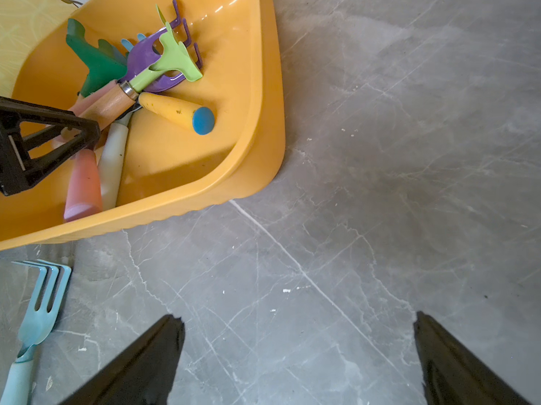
distance, fingertips to the pale blue handle (cm)	36.9
